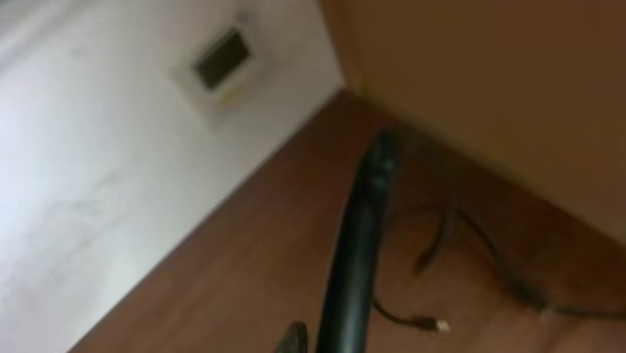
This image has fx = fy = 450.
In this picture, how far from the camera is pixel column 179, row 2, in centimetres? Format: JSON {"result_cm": 50.9}
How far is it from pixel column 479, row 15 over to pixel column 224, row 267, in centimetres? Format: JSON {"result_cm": 48.3}
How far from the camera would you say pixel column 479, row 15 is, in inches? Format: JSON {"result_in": 18.3}
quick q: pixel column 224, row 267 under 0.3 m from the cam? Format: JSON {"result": false}
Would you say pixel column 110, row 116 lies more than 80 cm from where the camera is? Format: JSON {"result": false}
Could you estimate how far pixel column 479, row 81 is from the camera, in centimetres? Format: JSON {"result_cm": 54.1}
